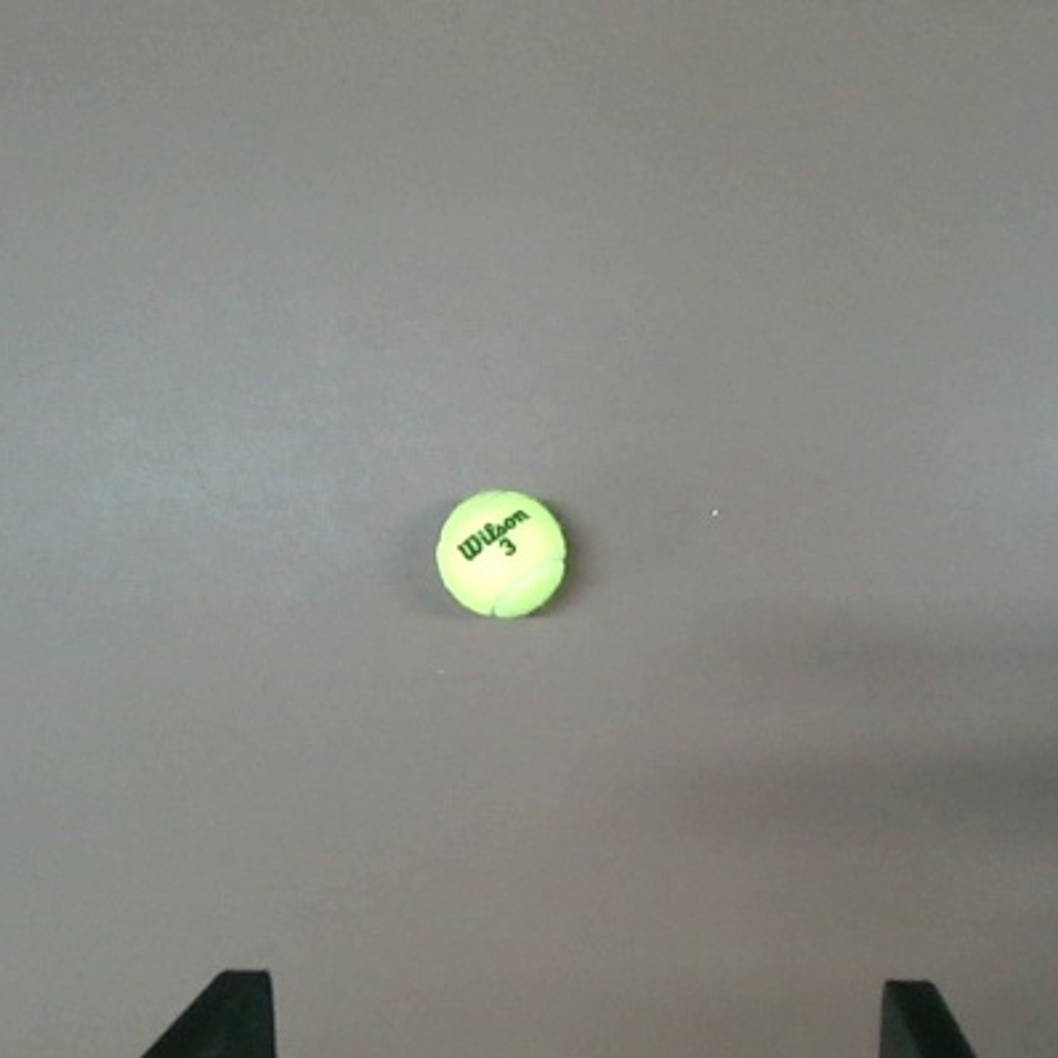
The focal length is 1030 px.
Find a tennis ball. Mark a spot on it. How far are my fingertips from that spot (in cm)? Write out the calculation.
Where the fingertips would meet: pixel (578, 1039), depth ≈ 16.4 cm
Tennis ball: pixel (503, 538), depth ≈ 53.3 cm
Ahead = object depth - fingertip depth = 53.3 - 16.4 = 36.9 cm
Right of the fingertips ≈ -6.2 cm
Down from the fingertips ≈ -12.0 cm
Distance = √(ahead² + right² + down²) = √(36.9² + (-6.2)² + (-12.0)²) = 39.3 cm
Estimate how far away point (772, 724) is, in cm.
61.0
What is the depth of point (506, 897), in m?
0.614
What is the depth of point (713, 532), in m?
0.597
